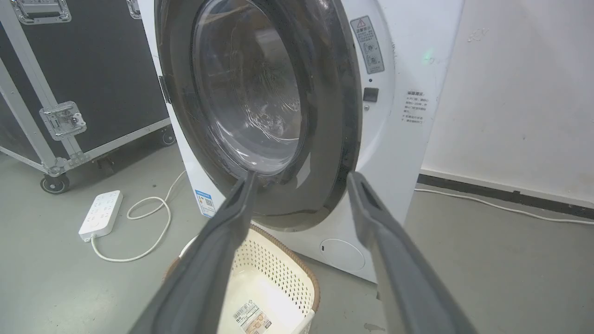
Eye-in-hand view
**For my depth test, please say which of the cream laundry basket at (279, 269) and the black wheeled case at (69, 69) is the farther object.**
black wheeled case

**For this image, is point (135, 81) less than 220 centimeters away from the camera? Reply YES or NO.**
YES

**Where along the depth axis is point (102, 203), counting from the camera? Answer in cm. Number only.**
87.0

